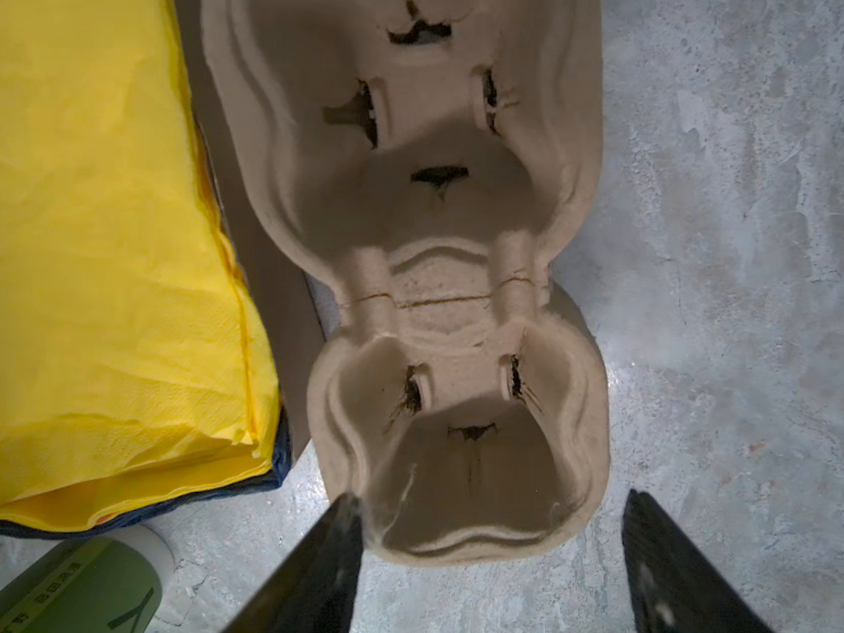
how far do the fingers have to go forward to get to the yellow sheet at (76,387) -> 74 millimetres
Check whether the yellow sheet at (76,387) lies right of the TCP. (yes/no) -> No
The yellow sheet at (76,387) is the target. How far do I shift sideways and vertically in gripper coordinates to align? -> 172 millimetres to the left and 28 millimetres down
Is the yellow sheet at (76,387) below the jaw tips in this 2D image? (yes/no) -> No
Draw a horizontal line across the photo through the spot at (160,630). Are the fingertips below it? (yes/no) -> No
